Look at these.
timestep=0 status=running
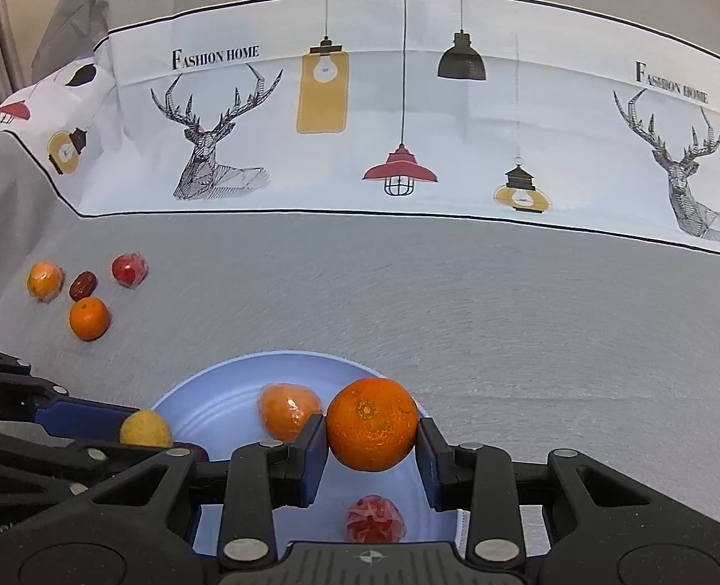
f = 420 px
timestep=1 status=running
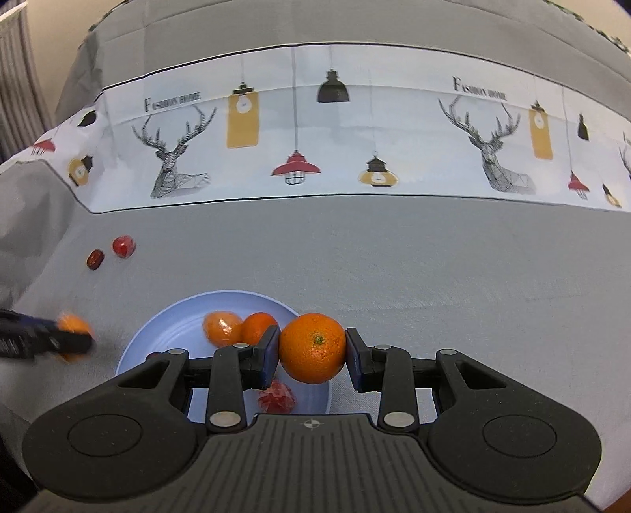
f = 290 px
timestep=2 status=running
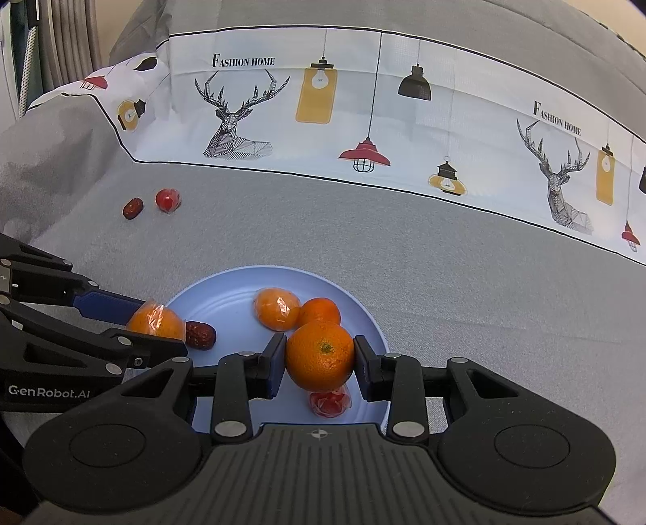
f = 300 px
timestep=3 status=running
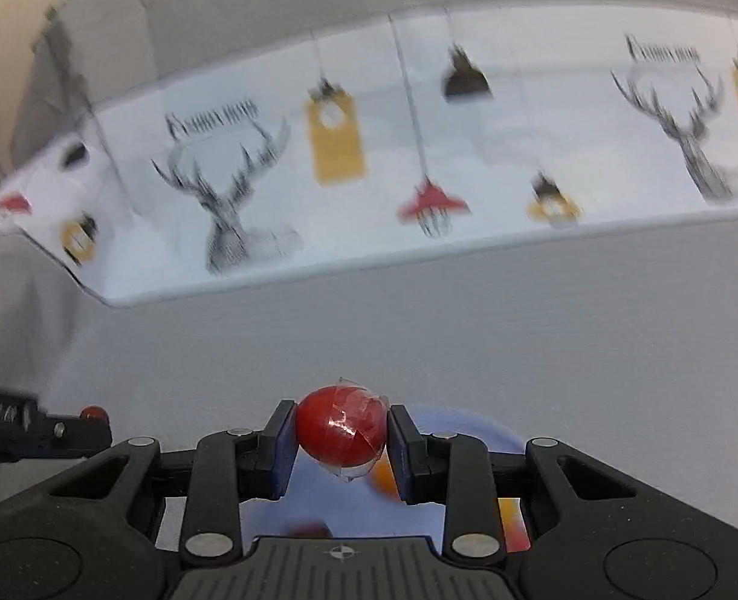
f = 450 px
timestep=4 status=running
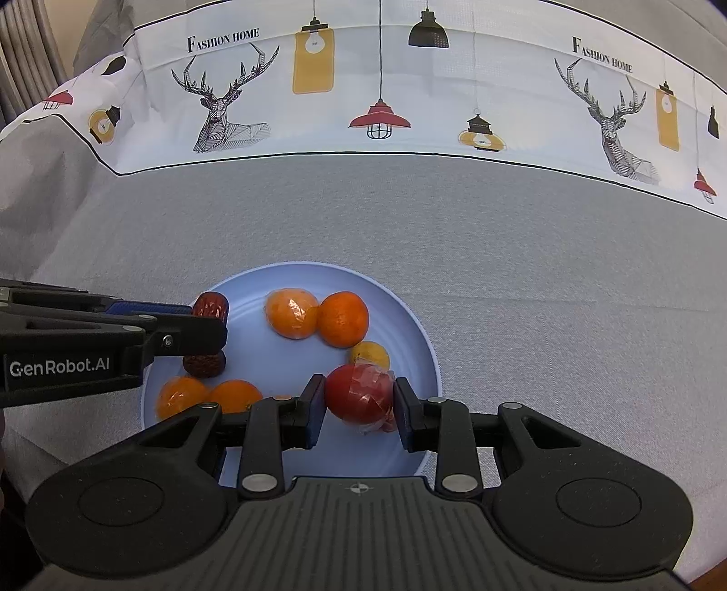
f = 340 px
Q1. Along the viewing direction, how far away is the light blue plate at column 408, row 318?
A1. 227 mm

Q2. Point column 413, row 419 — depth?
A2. 102 mm

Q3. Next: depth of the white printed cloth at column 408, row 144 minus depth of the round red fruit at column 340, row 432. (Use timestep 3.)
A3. 388 mm

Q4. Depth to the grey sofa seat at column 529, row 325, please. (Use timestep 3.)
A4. 367 mm

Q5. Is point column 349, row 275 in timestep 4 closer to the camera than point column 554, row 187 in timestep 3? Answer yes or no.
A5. Yes

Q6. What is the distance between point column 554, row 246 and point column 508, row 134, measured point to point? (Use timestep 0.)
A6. 162 mm

